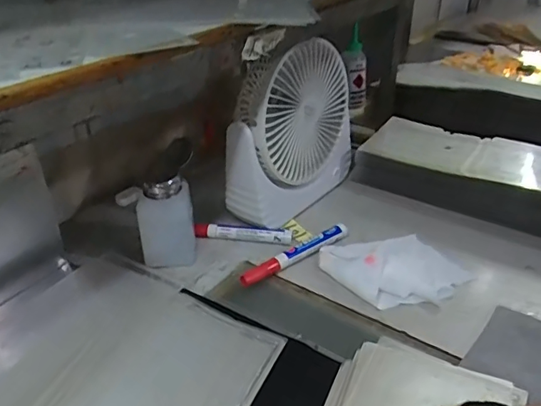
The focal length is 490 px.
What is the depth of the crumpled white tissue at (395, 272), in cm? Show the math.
Edges: (319, 252), (473, 277)
True span ≈ 15.9 cm
Span in pixels = √((473 − 319)² + (277 − 252)²) = 156 px
Depth = focal length × true span ÷ span in pixels = 490 × 15.9 ÷ 156 = 49.9 cm
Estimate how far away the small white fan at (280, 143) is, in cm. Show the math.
Edges: (289, 48), (288, 221)
True span ≈ 20.6 cm
Span in pixels = √((289 − 288)² + (221 − 48)²) = 173 px
Depth = focal length × true span ÷ span in pixels = 490 × 20.6 ÷ 173 = 58.3 cm
